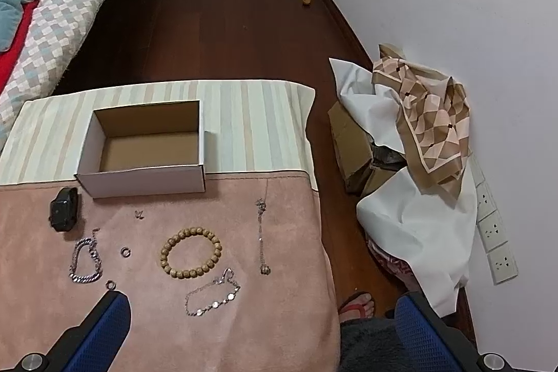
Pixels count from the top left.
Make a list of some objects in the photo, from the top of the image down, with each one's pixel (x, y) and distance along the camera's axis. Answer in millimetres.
brown patterned bag: [433, 121]; 750 mm
brown cardboard box: [352, 144]; 903 mm
brown cardboard box: [147, 149]; 482 mm
black watch: [64, 208]; 375 mm
silver necklace: [91, 242]; 403 mm

